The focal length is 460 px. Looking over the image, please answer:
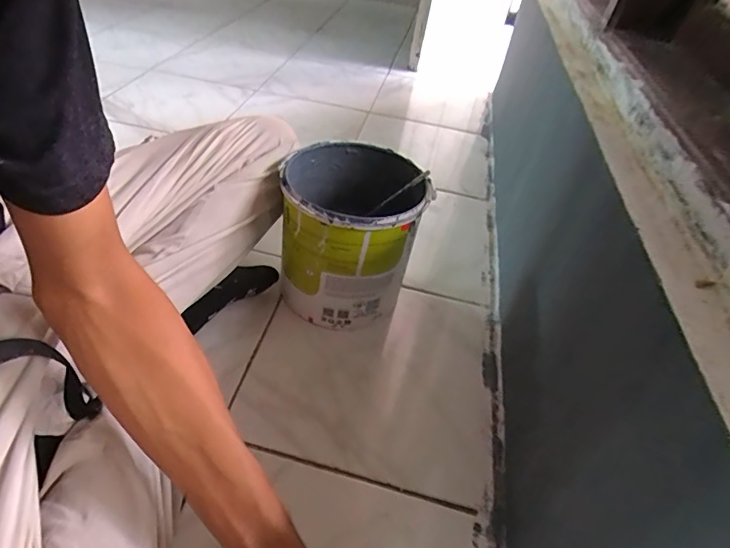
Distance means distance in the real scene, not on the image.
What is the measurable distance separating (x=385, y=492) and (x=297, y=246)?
0.947 feet

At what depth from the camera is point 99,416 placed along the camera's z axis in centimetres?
37.8

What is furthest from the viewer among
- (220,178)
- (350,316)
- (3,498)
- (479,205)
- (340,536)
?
(479,205)

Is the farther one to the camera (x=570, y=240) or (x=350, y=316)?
(x=570, y=240)

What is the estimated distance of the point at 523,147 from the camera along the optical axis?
87.9 cm

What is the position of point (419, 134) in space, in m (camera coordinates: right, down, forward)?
(0.148, -0.385, 1.281)

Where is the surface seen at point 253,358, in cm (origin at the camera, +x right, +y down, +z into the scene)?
(-14.2, 10.7, 57.1)

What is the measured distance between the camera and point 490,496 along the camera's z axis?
48.6cm

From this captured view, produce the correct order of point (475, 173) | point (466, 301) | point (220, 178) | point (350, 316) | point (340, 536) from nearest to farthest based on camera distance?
point (340, 536) < point (220, 178) < point (350, 316) < point (466, 301) < point (475, 173)

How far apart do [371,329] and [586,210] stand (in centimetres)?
41.0

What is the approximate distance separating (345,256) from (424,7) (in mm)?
1099

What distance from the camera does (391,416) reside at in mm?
538

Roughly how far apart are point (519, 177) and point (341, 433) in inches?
24.59

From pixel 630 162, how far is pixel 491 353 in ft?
0.947

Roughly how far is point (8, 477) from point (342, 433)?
0.308 metres

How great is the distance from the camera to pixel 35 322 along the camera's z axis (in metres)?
0.366

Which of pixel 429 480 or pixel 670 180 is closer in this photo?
pixel 670 180

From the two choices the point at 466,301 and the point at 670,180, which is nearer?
the point at 670,180

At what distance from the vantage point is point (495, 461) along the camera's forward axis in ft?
1.706

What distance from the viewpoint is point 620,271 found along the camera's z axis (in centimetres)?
79.8

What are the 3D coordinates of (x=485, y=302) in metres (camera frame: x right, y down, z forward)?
(0.180, 0.043, 0.714)

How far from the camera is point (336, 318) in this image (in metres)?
0.605

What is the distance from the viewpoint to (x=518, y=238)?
37.98 inches
